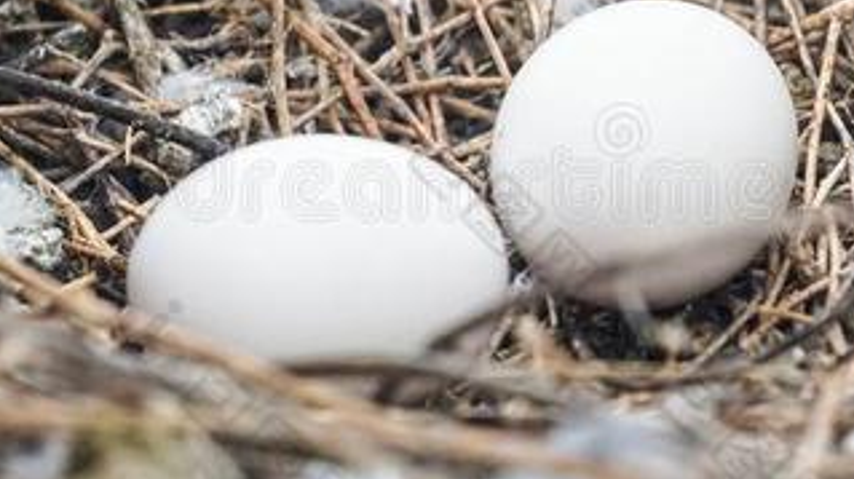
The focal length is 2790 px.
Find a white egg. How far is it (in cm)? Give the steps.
Position in the image: (319, 250)
Opposite edges: (132, 252), (504, 250)
Span in pixels = sqrt((504 - 132)^2 + (252 - 250)^2) = 372 px
Actual span ≈ 3.9 cm
Distance from the camera = focal length * actual span / span in pixels = 2790 * 3.9 / 372 = 29.2 cm
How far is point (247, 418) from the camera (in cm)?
26.2
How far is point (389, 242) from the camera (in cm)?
29.5
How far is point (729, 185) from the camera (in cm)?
31.1
